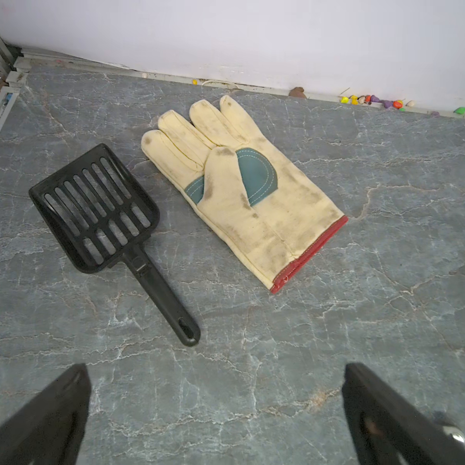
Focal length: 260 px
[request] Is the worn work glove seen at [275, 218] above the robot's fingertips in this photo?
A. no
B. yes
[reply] B
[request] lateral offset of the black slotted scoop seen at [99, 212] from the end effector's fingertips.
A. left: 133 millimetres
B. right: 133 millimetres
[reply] A
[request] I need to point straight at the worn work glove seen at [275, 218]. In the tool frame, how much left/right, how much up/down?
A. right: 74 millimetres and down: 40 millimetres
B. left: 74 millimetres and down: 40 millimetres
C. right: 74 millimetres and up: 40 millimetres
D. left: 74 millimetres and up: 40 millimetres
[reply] A
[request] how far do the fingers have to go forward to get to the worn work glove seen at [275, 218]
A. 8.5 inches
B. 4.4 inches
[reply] A
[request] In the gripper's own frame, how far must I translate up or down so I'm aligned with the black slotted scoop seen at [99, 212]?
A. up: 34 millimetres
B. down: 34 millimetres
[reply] B
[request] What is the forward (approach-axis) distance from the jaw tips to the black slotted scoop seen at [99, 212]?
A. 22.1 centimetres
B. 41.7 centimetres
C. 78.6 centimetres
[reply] A
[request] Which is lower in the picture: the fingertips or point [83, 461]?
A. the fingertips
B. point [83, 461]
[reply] B
